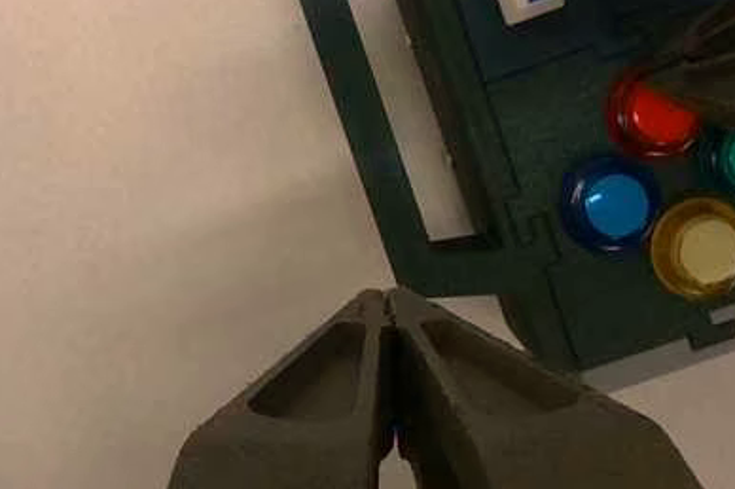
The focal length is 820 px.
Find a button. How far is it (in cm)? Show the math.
Position in the image: (656, 122)
Opposite edges: (609, 102), (691, 146)
Size in the image = sqrt((691 - 609)^2 + (146 - 102)^2) = 93 px
Physical size: about 2.9 cm
Depth = focal length * physical size / size in the image = 820 * 2.9 / 93 = 25.6 cm
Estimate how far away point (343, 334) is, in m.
0.095
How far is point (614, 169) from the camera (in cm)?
25.8
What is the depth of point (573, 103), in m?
0.262
